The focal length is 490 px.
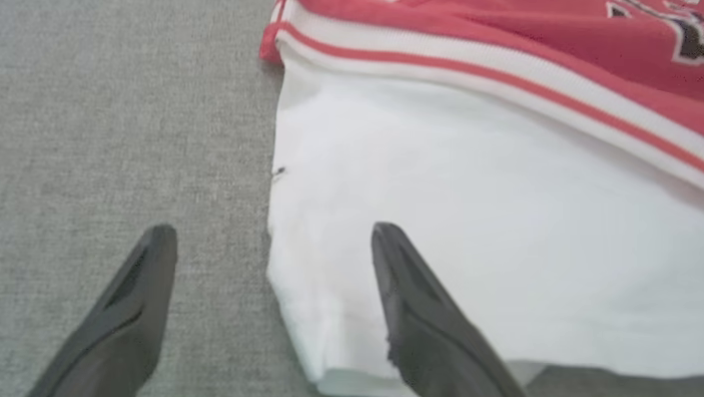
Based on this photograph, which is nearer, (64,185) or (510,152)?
(64,185)

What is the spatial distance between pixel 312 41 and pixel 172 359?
112 millimetres

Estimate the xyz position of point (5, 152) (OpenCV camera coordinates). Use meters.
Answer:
(-0.106, -0.014, 0.135)

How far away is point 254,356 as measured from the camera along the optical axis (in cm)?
11.0

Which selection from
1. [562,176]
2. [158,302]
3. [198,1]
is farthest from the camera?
[198,1]

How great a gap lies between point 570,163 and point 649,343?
2.14 inches

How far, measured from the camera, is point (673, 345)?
12.1 centimetres

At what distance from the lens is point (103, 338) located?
68 mm

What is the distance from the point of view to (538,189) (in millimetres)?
148

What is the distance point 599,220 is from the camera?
0.143m

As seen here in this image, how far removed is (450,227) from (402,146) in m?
0.030

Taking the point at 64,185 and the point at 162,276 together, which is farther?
the point at 64,185

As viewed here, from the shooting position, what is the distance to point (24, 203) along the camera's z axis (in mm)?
125

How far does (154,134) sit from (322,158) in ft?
0.178

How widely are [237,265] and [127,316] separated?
0.052 meters

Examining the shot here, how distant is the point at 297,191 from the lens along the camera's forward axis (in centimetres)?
13.8

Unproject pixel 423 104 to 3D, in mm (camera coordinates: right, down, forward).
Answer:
(22, -30, 161)

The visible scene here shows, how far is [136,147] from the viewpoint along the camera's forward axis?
144mm

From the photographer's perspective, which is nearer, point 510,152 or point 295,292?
point 295,292

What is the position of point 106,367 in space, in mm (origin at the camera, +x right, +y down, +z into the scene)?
(-35, 24, 65)

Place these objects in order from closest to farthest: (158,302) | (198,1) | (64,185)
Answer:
(158,302), (64,185), (198,1)

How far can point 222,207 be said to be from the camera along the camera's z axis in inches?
5.31

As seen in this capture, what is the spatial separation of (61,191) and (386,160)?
95 millimetres
